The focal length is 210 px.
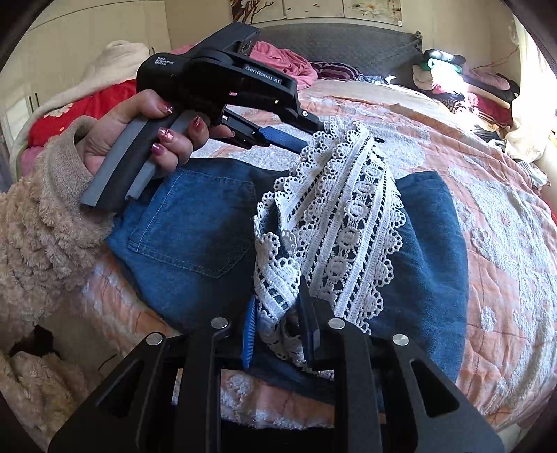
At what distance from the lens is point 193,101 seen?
0.140 metres

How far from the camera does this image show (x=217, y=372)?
5.6 centimetres

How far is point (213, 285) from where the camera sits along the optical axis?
15.5cm

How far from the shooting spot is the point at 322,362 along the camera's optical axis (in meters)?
0.063

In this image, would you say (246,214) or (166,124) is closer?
(166,124)

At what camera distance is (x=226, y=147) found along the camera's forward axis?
0.354m

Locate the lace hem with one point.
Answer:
(347, 223)

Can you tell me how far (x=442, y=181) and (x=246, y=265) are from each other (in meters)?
0.223

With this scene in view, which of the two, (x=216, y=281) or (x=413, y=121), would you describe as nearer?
(x=216, y=281)

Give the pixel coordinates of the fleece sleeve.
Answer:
(38, 223)

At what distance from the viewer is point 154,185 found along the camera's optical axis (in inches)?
7.56

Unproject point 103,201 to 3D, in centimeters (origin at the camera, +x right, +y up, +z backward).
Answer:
(-13.2, 2.1, -12.3)

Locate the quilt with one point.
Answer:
(504, 223)

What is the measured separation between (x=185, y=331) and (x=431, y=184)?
0.258 metres

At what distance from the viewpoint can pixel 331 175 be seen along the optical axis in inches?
5.29

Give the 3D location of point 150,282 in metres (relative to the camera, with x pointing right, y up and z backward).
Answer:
(-0.104, -0.043, -0.151)

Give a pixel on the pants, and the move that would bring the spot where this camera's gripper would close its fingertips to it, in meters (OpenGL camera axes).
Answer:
[195, 223], offset (-0.075, 0.042, -0.055)

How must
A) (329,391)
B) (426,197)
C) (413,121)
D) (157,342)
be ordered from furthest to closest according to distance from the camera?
(413,121) > (426,197) > (329,391) > (157,342)

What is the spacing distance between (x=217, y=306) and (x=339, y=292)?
8.6cm

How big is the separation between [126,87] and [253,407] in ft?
2.563

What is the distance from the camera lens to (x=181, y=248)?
0.172 metres
